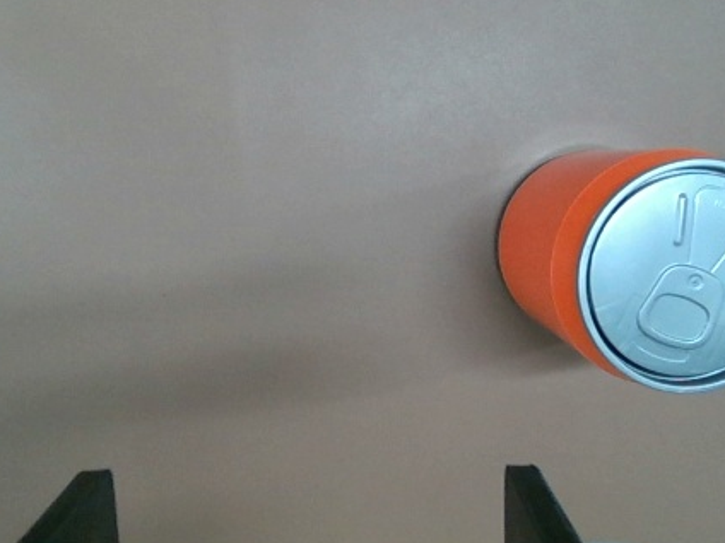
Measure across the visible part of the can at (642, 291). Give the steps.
Physical size ~ 16.3 cm
Edges: (615, 375), (690, 151)
Size in pixels = sqrt((690 - 615)**2 + (375 - 151)**2) = 236 px
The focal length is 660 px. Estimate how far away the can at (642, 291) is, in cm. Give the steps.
Depth = focal length * physical size / size in pixels = 660 * 16.3 / 236 = 45.6 cm
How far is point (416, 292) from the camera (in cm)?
66.0
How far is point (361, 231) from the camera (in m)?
0.652
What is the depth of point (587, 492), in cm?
68.9
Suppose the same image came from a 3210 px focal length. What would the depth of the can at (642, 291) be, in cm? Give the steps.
Depth = focal length * physical size / size in pixels = 3210 * 16.3 / 236 = 221.7 cm
